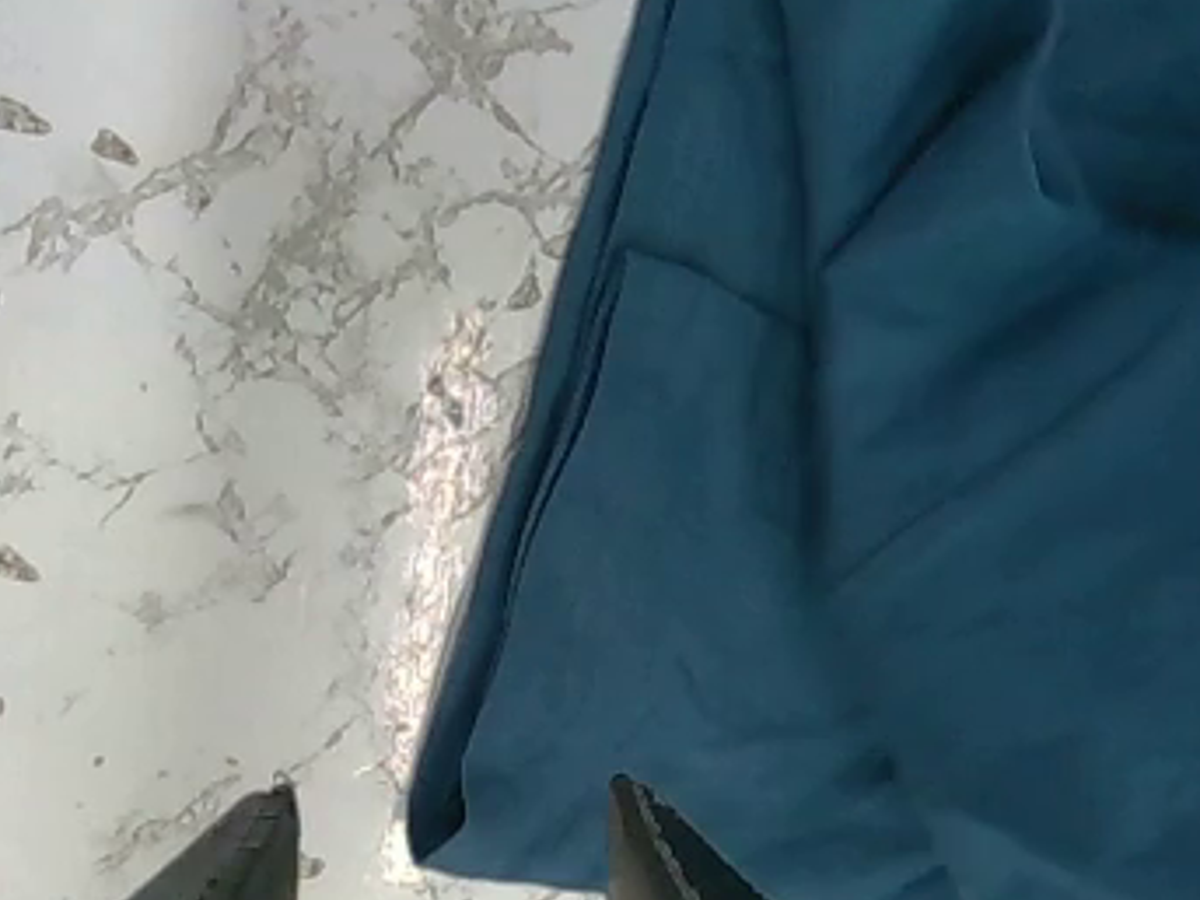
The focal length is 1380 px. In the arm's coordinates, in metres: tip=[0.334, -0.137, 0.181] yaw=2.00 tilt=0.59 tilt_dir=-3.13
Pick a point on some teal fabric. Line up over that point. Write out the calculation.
Teal fabric: pixel (1026, 509)
Spot straight below the gripper: (253, 479)
Gap right in the image: about 0.157 m
Gap up in the image: about -0.004 m
Image right, in the arm's axes = (cos(yaw), sin(yaw)) = (cos(2.00), sin(2.00)) = (-0.416, 0.909)
Image up, in the arm's axes = (-sin(yaw), cos(yaw)) = (-0.909, -0.416)
Move = gap right * image right + gap up * image up = 0.157 * (-0.416, 0.909) + (-0.004) * (-0.909, -0.416) = (-0.062, 0.144) m
Target = tip + move = (0.334, -0.137) + (-0.062, 0.144) = (0.272, 0.007) m
Distance to move = sqrt((-0.062)^2 + 0.144^2) = 0.157 m
Lined up to begin with (within 0.02 m)? 0.157 >= 0.02, so no
